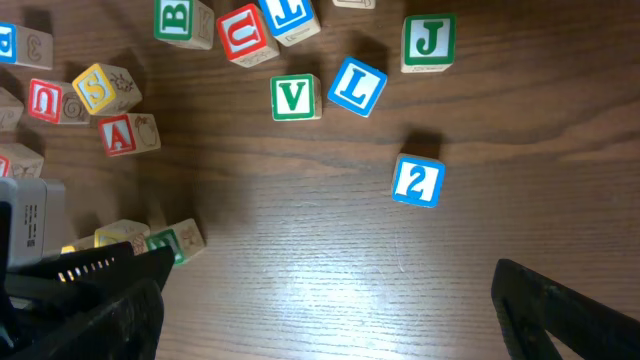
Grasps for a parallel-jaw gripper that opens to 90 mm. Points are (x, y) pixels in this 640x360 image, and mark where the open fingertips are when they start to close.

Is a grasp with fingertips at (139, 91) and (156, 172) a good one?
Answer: No

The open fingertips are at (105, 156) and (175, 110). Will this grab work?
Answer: Yes

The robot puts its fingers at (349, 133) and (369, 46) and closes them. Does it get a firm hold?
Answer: Yes

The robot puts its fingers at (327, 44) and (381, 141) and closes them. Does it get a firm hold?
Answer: Yes

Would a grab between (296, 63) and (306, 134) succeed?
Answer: Yes

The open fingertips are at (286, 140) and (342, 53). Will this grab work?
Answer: No

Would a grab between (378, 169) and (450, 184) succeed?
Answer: Yes

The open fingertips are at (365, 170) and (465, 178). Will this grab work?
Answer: Yes

